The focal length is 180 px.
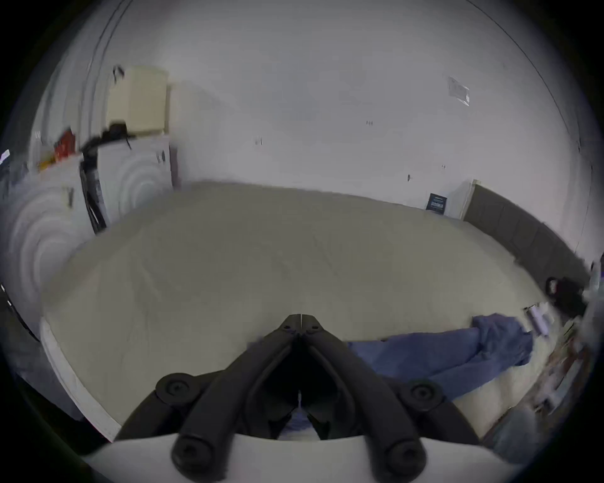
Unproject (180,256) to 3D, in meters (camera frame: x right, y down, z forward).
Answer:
(-0.299, 0.035, 0.369)

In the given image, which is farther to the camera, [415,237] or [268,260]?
[415,237]

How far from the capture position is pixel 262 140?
94.0 centimetres

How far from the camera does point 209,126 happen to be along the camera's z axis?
2.905 feet

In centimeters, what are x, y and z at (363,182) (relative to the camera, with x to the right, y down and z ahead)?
(38.1, -37.4, 104.2)

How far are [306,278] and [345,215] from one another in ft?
1.40

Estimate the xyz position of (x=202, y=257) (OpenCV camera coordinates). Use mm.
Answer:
(-237, 35, 382)

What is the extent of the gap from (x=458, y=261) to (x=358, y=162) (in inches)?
30.63

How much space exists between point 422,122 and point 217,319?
1379mm

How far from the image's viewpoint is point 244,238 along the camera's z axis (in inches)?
18.46

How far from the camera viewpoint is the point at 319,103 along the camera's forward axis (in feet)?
2.69

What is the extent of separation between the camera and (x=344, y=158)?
3.198ft

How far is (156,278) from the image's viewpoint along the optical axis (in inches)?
11.72

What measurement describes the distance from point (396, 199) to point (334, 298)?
1.03 m

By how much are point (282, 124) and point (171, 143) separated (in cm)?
81.4

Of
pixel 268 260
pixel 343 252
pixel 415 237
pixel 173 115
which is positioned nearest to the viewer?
pixel 268 260

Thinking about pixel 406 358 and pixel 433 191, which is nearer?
pixel 406 358

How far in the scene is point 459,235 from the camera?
71.4cm

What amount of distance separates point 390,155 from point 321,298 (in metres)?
1.03

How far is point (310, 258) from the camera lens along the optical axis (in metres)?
0.43

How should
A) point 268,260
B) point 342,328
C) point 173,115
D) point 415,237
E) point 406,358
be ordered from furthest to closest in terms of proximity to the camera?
point 173,115
point 415,237
point 268,260
point 342,328
point 406,358

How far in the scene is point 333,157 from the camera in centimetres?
97.5

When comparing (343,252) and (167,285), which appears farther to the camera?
(343,252)
